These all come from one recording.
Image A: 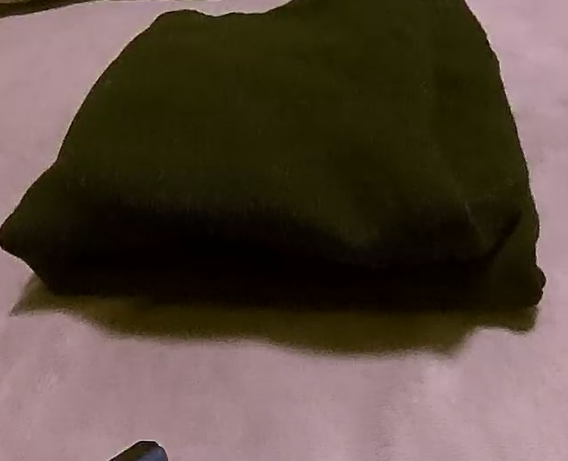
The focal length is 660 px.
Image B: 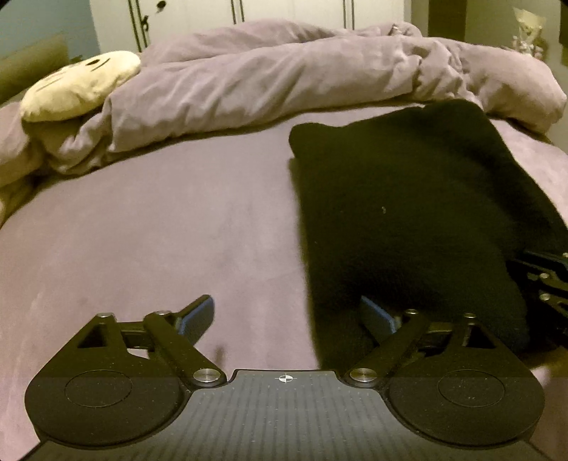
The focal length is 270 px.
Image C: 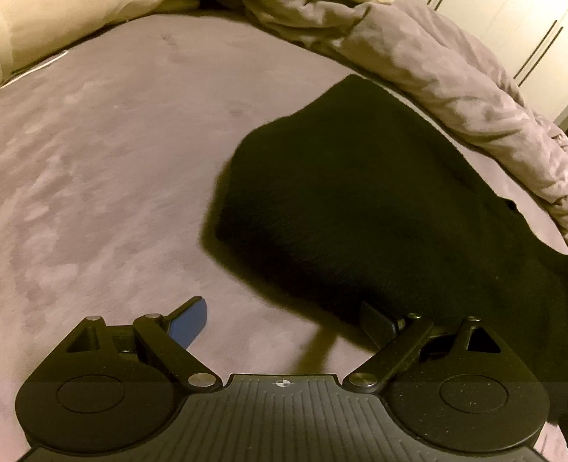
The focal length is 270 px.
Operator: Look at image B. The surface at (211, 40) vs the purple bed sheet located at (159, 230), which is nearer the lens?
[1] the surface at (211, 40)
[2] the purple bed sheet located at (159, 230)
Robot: [2]
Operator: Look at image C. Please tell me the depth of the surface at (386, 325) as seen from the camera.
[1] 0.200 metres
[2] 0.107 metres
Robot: [2]
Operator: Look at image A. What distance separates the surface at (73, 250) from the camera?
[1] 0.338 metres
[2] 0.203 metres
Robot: [1]
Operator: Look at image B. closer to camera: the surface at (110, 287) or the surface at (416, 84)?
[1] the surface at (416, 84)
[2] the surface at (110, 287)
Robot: [2]
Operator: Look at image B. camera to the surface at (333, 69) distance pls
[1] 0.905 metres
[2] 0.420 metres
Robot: [2]
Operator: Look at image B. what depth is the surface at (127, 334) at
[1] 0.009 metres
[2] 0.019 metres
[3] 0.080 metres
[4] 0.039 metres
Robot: [3]
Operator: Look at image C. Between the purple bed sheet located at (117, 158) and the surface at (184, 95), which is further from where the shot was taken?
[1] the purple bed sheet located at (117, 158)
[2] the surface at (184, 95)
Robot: [2]
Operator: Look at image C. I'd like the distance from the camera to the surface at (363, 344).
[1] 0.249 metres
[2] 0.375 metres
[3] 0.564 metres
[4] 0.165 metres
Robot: [4]
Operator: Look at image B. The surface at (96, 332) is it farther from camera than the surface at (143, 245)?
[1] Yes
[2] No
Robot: [2]
